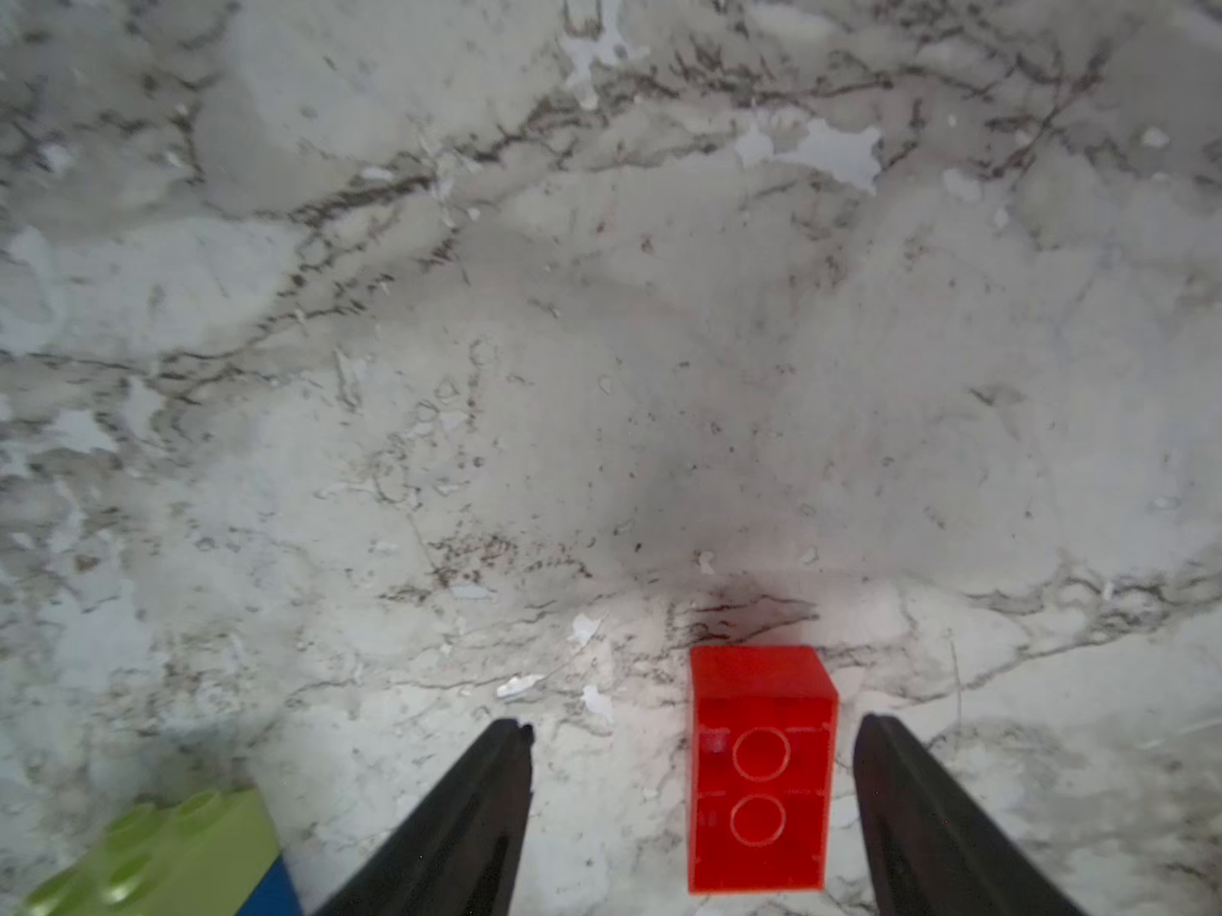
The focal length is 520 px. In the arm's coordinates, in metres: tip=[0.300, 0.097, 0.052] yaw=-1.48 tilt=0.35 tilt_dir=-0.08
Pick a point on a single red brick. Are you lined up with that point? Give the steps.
Single red brick: at (760, 769)
Spot straight below the gripper: (674, 657)
Offset right in the picture ≈ 0.019 m
Offset up in the picture ≈ -0.017 m
Picture right, in the arm's axes = (cos(yaw), sin(yaw)) = (cos(-1.48), sin(-1.48)) = (0.091, -0.996)
Picture up, in the arm's axes = (-sin(yaw), cos(yaw)) = (0.996, 0.091)
Move = offset right × picture right + offset up × picture up = 0.019 × (0.091, -0.996) + (-0.017) × (0.996, 0.091) = (-0.015, -0.020) m
New position = tip + move = (0.300, 0.097) + (-0.015, -0.020) = (0.285, 0.077) m
Distance to move = √((-0.015)² + (-0.020)²) = 0.025 m
Lined up (within 0.02 m)? 0.025 ≥ 0.02, so no
